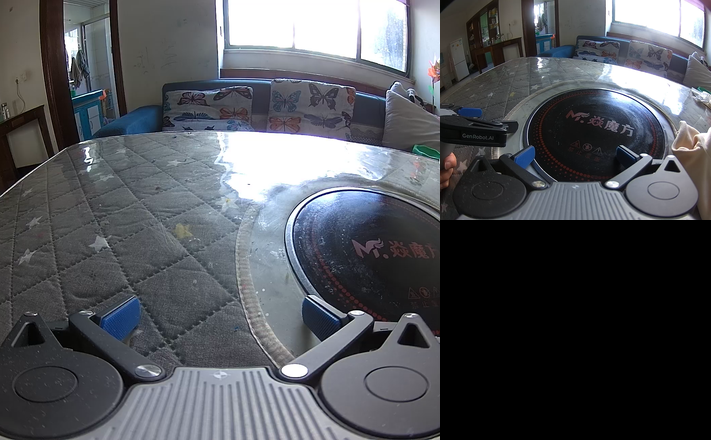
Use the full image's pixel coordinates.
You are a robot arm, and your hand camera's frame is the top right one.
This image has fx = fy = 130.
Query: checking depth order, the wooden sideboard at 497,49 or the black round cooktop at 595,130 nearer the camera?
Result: The black round cooktop.
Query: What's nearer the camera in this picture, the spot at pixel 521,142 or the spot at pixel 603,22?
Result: The spot at pixel 521,142.
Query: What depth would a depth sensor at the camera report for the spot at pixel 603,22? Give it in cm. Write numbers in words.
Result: One hundred forty-four centimetres.
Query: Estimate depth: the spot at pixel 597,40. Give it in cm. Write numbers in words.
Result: One hundred fifty-four centimetres.
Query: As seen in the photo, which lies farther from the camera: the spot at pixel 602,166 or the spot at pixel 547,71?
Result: The spot at pixel 547,71.
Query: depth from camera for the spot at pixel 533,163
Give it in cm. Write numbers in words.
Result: Fourteen centimetres.
